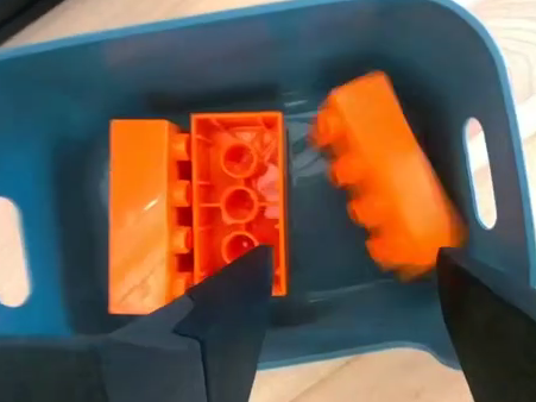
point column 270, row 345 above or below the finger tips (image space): below
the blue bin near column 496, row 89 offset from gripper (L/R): 4.1 cm right
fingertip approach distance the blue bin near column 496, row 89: 2.0 cm
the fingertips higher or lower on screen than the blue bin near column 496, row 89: lower
